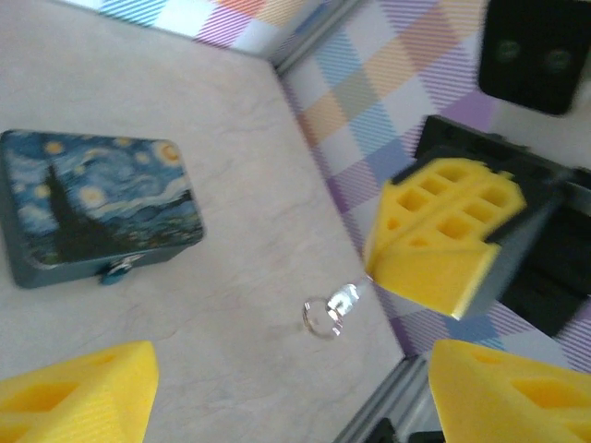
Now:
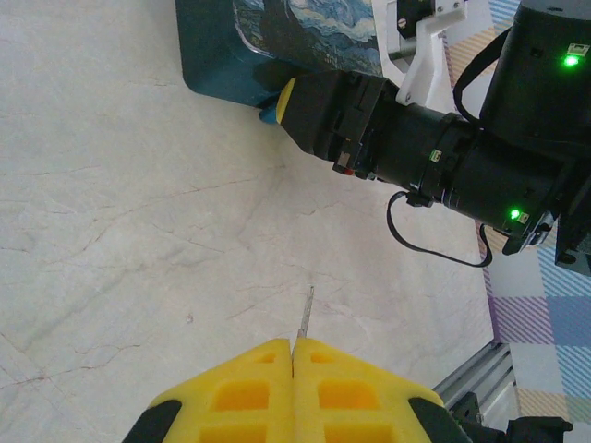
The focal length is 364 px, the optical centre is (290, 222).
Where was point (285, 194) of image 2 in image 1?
[141, 330]
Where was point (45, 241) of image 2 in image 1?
out of view
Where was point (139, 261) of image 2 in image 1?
out of view
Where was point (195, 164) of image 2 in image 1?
[41, 346]
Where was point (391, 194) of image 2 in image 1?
[258, 278]
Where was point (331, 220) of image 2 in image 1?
[195, 330]
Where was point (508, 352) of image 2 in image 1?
[424, 360]
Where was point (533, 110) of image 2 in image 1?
moved
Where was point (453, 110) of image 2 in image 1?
[316, 169]
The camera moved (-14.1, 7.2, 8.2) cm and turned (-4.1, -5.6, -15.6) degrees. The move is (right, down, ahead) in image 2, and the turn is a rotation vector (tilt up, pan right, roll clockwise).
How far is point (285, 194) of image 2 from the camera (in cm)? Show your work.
Same point in image 1: (141, 330)
Lens distortion: small
Corrected for the turn = (141, 330) rotated by (4.1, 5.6, 15.6) degrees = (164, 262)
Parallax in x = 164 - 285 = -121 px
Pixels from centre = 164 - 290 = -126 px
Depth = (focal length × move right - pixels from centre × move ahead) / parallax = (364 × (-14.1) - (-126) × 8.2) / (-121) = (-5132.4 - (-1033.2)) / (-121) = -4099.2 / (-121) = 33.9 cm
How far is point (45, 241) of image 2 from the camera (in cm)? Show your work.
Same point in image 1: out of view, so can't triangulate
Estimated depth ≈ 19.8 cm
